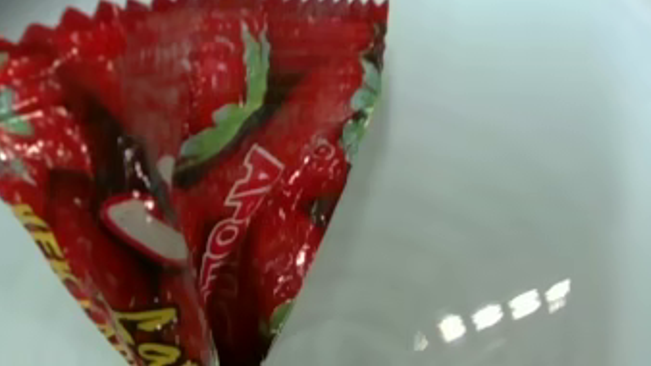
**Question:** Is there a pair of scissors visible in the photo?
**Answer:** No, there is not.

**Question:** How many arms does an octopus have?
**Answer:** An octopus has eight arms.

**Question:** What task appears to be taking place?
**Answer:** The camera appears to be close to a red package, possibly to pick it up or handle it, although the exact task is unclear.

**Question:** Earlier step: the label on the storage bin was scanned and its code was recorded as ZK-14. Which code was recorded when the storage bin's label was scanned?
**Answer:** The code was ZK-14.

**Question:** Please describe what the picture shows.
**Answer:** A shiny red package with a serrated top edge, printed with green shapes and white and yellow lettering, appears against a pale, glossy surface with several bright reflections.

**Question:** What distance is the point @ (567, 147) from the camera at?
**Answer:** about 4.6 inches

